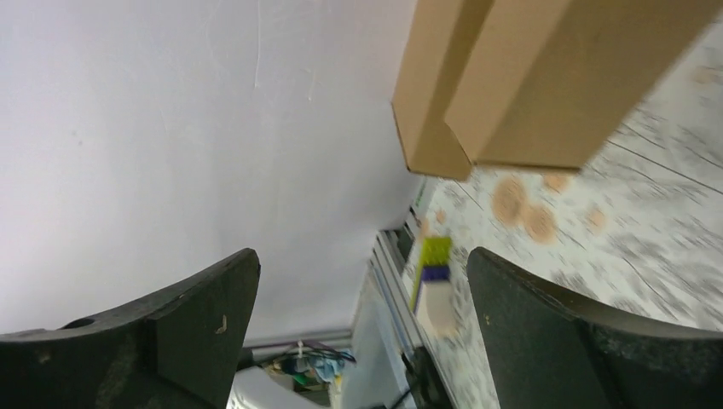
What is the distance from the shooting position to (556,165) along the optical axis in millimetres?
248

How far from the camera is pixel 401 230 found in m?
0.64

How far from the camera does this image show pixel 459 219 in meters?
0.41

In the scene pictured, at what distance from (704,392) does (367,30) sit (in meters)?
0.45

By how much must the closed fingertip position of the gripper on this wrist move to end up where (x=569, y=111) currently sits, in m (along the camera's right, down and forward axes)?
(0.119, -0.075, 0.062)

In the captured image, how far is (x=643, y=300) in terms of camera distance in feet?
0.72

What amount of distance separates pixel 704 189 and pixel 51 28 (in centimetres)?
53.9

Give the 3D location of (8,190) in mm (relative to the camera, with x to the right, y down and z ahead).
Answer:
(-432, -22, 443)

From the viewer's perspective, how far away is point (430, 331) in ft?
1.33

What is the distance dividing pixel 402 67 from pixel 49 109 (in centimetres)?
40.1

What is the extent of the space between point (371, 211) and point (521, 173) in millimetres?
317

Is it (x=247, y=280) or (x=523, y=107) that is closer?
(x=247, y=280)

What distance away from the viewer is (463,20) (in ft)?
0.89

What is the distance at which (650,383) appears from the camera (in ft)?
0.18

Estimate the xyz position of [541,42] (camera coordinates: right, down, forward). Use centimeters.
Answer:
(8.5, -8.0, 17.6)

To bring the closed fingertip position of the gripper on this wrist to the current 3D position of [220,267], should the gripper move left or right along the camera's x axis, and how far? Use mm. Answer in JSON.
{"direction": "left", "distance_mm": 45}

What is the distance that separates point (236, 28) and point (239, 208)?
0.25 metres

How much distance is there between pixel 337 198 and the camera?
572mm

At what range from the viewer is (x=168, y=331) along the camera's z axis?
8.1cm

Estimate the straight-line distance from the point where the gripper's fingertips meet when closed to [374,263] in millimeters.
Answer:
510

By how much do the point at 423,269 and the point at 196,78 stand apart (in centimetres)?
33.8

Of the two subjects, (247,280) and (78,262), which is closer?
(247,280)

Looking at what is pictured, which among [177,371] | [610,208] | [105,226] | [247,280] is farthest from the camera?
[105,226]

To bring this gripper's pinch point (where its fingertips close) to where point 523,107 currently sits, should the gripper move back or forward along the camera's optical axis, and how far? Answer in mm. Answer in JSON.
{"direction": "forward", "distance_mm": 52}

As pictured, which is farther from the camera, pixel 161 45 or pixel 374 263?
pixel 374 263

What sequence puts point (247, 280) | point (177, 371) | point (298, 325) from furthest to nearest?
1. point (298, 325)
2. point (247, 280)
3. point (177, 371)

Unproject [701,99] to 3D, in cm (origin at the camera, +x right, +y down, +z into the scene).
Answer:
(17.7, -5.8, 19.3)
